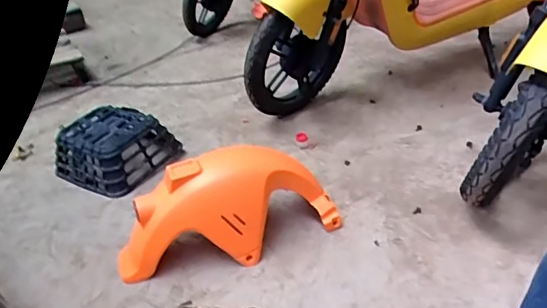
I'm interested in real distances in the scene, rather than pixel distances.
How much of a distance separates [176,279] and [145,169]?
43.9 cm

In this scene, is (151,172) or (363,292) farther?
(151,172)

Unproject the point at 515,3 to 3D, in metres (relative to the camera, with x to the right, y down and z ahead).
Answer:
(0.803, -0.501, 1.611)

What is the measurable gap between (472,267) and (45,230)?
95.2 cm

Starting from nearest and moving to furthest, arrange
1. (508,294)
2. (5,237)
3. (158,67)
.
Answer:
(508,294) → (5,237) → (158,67)

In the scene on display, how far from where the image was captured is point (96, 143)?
4.188 ft

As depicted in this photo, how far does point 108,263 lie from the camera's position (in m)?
1.027

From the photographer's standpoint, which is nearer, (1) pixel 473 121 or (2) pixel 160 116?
(1) pixel 473 121

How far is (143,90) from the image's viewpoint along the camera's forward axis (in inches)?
74.35

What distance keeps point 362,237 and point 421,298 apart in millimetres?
187

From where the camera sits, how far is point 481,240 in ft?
3.153

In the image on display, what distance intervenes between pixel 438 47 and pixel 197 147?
94.6 cm

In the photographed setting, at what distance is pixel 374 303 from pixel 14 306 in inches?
27.54

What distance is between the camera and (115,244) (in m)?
1.083

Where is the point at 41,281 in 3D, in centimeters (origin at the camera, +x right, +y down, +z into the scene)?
(-47.2, 25.9, 98.7)

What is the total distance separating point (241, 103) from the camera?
166.5 centimetres

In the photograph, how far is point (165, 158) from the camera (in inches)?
54.87

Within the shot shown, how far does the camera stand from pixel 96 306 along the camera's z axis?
0.924m

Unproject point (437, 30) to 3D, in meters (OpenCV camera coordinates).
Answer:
(0.512, -0.385, 1.512)

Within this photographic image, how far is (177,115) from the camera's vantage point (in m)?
1.635

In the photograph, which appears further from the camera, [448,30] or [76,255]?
[448,30]

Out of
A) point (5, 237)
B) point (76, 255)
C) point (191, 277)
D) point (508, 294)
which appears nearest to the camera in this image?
point (508, 294)

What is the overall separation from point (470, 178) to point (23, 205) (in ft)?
3.636
